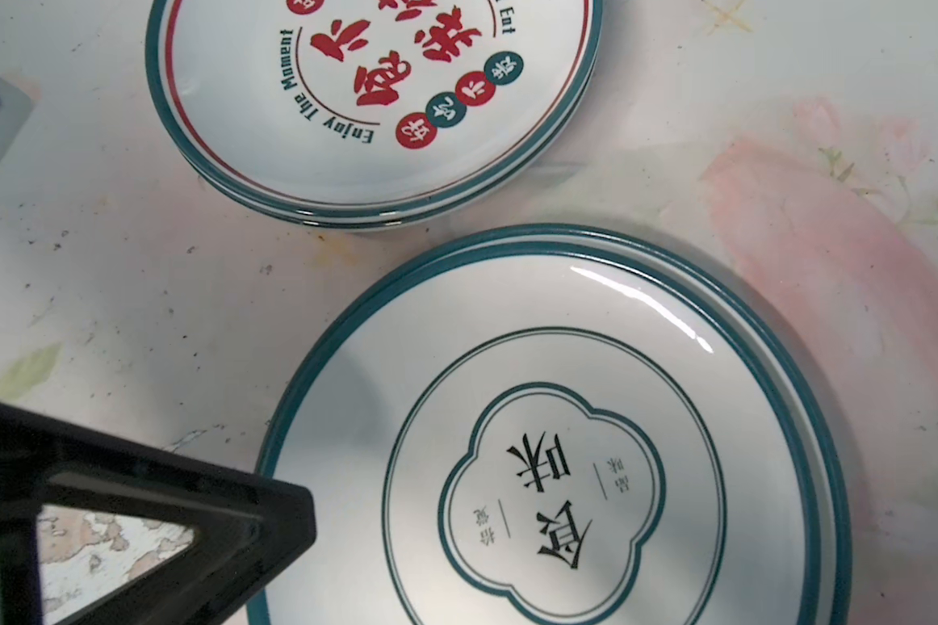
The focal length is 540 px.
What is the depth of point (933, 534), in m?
0.20
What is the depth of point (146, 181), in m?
0.25
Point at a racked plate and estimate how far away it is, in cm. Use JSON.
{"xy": [375, 19], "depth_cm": 26.2}
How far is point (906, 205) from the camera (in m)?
0.24
